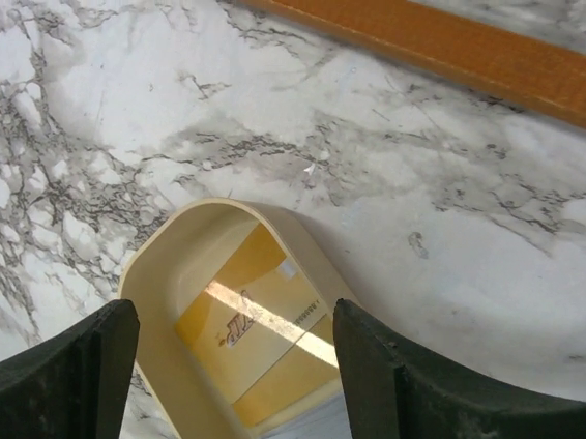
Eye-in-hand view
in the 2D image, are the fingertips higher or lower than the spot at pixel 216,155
lower
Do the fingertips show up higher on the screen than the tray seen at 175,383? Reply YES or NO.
YES
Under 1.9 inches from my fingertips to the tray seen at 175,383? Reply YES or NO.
NO
